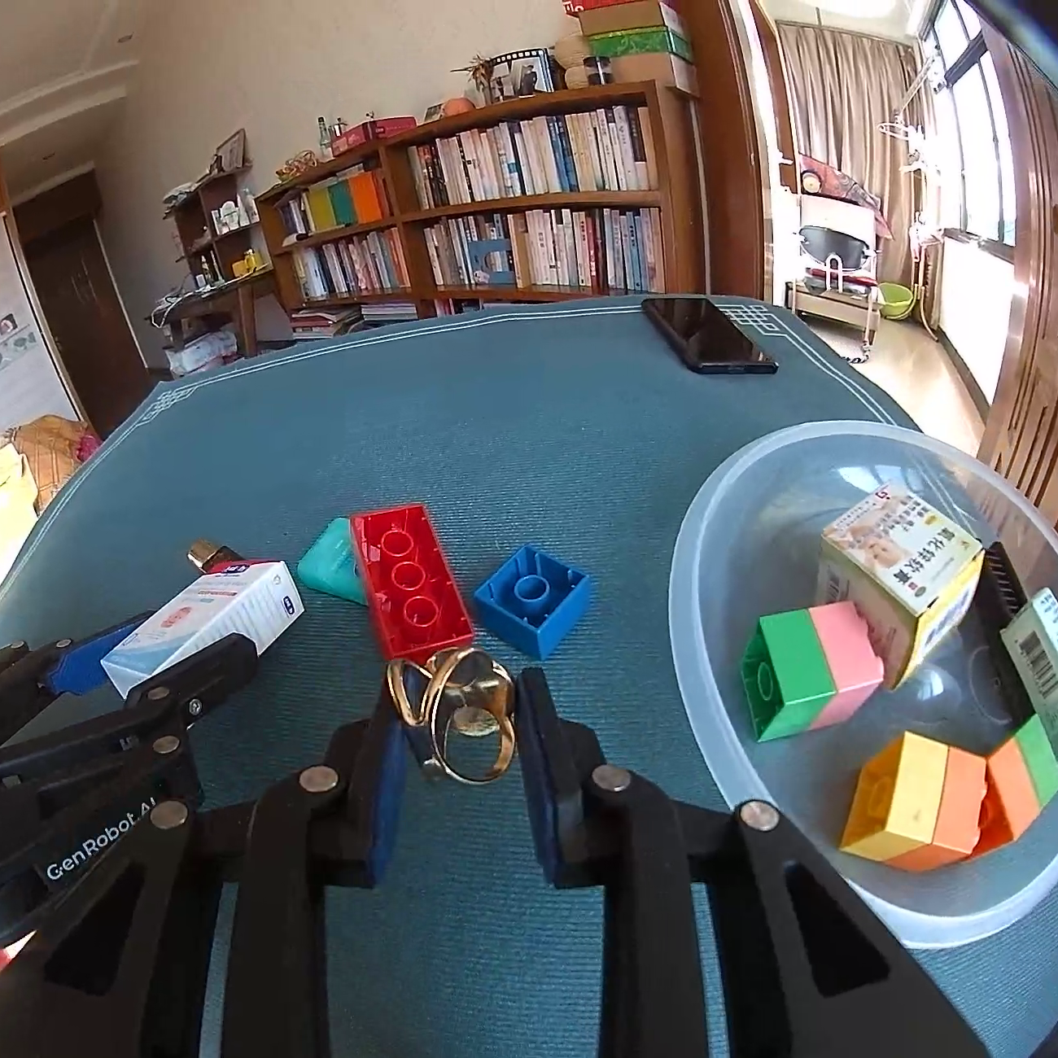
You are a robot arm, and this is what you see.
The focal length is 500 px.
Left/right direction to push the block @ (536, 596) to the black phone: right.
The depth of the black phone relative to the teal case @ (329, 567), from the camera's perspective: farther.
Moving the teal case @ (329, 567) over to the block @ (536, 596) requires a horizontal shift in the frame to the right.
the on-screen vertical direction for getting the black phone to the block @ (536, 596) is down
the depth move for the black phone to reach the block @ (536, 596), relative to the camera, is closer
